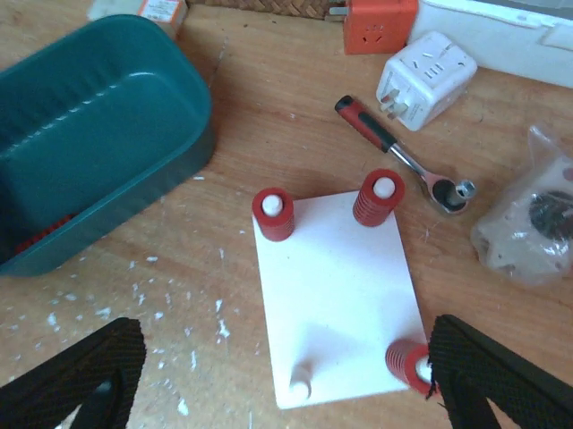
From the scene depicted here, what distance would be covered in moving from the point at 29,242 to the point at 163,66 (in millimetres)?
201

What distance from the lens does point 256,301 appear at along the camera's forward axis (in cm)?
29.3

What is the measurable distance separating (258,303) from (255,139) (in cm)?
15.5

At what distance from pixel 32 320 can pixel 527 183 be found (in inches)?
16.82

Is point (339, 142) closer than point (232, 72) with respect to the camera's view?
Yes

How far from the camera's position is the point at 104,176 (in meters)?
0.330

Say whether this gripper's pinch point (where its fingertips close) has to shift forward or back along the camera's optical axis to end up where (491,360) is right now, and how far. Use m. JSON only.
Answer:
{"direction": "back", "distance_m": 0.028}

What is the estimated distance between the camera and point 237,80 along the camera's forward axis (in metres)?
0.361

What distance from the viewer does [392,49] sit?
1.170 feet

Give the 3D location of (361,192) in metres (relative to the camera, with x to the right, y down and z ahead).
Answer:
(0.058, -0.015, 0.258)

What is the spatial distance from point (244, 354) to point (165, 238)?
0.123m

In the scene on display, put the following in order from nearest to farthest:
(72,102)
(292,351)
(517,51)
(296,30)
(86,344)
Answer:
(86,344)
(292,351)
(517,51)
(72,102)
(296,30)

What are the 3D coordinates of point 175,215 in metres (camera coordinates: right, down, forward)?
(-0.099, 0.003, 0.319)

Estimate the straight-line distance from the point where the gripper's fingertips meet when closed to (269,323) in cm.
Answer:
18.6

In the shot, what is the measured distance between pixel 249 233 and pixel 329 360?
0.406ft

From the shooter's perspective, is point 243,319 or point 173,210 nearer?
point 243,319

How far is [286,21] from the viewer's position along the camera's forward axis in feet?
1.252

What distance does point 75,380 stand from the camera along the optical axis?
6.8 centimetres

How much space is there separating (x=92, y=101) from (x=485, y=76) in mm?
404

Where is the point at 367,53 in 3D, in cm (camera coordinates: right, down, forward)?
(8.8, -16.7, 36.2)

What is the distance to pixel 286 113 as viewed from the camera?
347 mm

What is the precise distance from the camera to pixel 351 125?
1.096ft

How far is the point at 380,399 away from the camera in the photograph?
0.267m

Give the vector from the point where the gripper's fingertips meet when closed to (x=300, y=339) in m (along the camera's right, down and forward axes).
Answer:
(0.012, 0.065, 0.173)

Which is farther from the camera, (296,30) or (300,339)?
(296,30)

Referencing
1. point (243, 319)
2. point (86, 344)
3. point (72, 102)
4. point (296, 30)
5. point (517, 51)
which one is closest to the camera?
point (86, 344)

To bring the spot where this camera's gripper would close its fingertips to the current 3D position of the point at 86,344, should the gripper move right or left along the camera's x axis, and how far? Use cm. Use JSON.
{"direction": "left", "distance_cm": 4.3}
